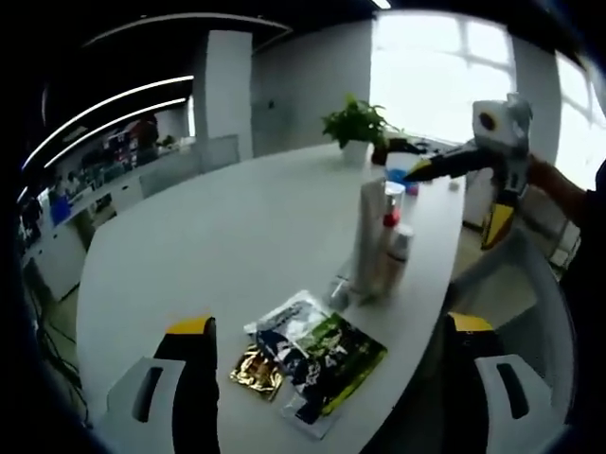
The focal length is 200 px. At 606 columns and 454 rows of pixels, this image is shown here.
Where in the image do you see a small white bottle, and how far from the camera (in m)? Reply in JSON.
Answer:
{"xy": [399, 247], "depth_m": 0.245}

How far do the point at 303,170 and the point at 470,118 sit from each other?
1921mm

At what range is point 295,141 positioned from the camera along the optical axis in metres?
2.760

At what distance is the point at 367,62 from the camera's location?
1.692 meters

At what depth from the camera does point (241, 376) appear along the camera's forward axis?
182 mm

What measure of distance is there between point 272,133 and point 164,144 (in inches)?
123.43

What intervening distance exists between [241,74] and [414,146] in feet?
7.823

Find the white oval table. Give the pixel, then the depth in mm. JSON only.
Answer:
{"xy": [218, 235], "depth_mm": 439}

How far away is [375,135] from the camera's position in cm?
91.3

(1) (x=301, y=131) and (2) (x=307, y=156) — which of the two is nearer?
(2) (x=307, y=156)

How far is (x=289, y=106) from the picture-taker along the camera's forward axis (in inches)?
98.83

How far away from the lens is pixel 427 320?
9.95 inches

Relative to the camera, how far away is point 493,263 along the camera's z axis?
23.3 cm

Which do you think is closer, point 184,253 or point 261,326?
point 261,326

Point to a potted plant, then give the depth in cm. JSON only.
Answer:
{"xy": [356, 123], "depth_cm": 87.5}

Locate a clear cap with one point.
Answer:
(394, 189)

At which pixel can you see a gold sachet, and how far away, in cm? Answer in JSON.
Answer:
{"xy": [254, 364], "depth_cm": 19.9}

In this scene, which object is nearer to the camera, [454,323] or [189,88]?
[454,323]

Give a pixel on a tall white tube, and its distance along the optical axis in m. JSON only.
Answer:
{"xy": [369, 232], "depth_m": 0.212}

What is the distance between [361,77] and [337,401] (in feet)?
8.799

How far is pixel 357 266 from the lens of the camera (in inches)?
9.70

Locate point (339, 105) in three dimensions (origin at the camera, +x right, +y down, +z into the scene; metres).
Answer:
(0.203, -1.618, 2.170)

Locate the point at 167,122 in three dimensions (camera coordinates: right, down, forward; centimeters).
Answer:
(-381.0, -270.2, 319.8)
